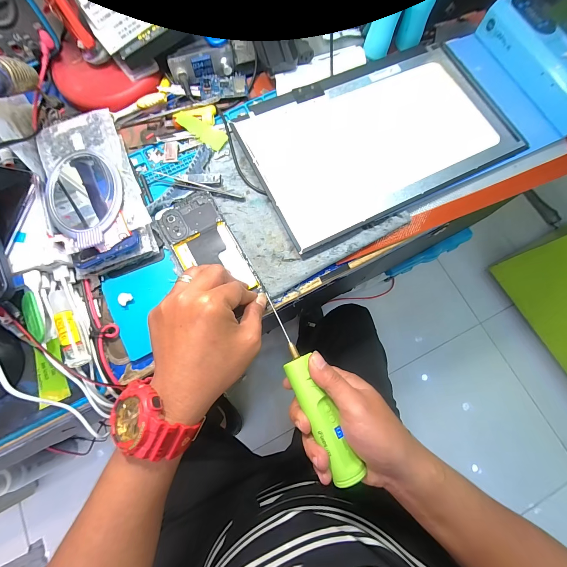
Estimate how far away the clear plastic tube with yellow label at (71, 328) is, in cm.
28.7
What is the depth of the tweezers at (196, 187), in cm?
34.4
